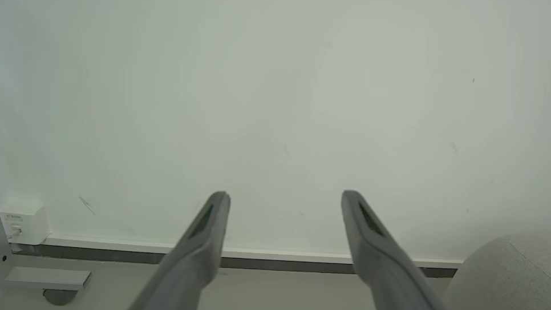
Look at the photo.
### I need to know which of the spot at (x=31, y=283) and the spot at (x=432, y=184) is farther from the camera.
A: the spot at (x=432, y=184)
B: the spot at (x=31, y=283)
A

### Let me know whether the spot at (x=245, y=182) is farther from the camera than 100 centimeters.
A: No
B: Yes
A

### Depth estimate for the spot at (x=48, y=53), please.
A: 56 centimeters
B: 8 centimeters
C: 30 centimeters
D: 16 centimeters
A

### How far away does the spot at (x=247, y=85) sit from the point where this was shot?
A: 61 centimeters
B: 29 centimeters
A

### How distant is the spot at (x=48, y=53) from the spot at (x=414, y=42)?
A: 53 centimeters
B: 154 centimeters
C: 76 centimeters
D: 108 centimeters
C

